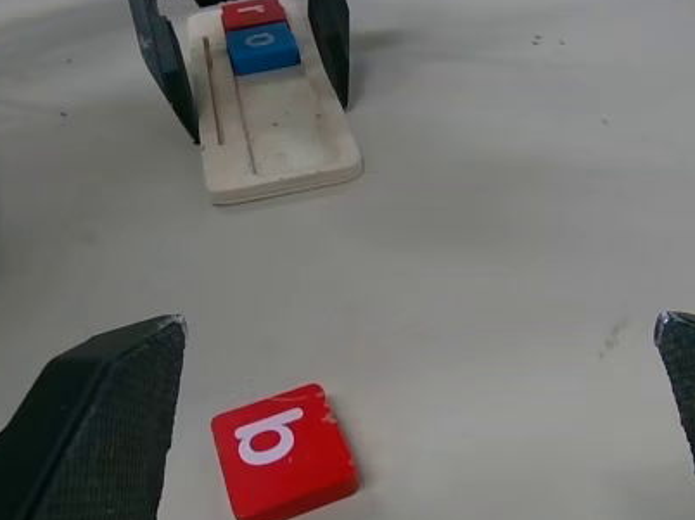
| 3D distance between the spot at pixel (445,59) and the spot at pixel (412,341) | 16.1 centimeters. |
| 3D distance between the spot at pixel (246,474) and the spot at pixel (308,374) | 3.6 centimeters. |
| 3D distance between the spot at pixel (154,85) and the spot at pixel (114,491) | 26.6 centimeters. |
| the spot at pixel (308,374) distance from viewpoint | 18.8 centimeters. |
| camera depth of the spot at pixel (445,59) | 30.6 centimeters. |
| viewer distance to the spot at pixel (246,474) | 16.1 centimeters. |
| the spot at pixel (114,491) depth value | 7.3 centimeters. |
| distance from camera to the spot at pixel (325,500) | 16.0 centimeters. |
